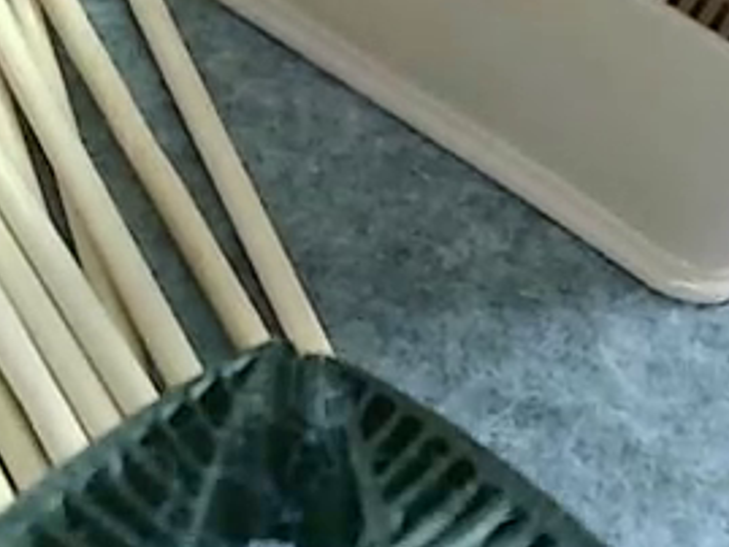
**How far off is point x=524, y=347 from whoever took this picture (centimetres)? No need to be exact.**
I'd estimate 21 cm.

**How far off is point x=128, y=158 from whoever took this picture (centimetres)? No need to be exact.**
I'd estimate 20 cm.

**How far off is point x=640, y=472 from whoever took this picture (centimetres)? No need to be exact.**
I'd estimate 20 cm.

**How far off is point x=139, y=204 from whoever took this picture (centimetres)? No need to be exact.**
I'd estimate 20 cm.

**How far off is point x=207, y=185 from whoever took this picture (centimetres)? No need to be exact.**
I'd estimate 21 cm.

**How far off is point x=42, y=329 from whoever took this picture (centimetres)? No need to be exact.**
I'd estimate 18 cm.

